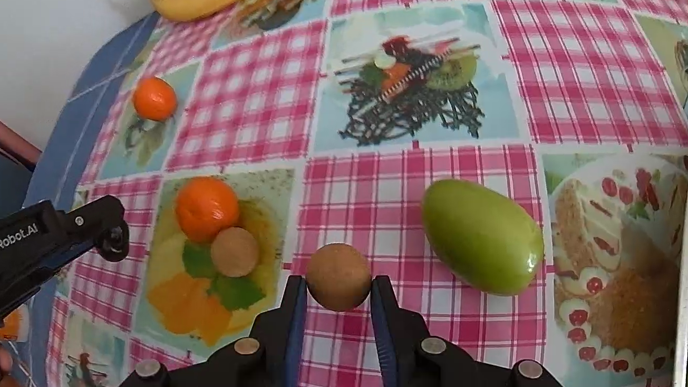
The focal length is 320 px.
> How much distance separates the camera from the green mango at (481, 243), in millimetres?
105
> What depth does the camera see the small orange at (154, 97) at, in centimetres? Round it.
23
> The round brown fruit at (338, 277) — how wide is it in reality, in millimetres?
25
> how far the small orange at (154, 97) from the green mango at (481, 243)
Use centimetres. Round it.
26
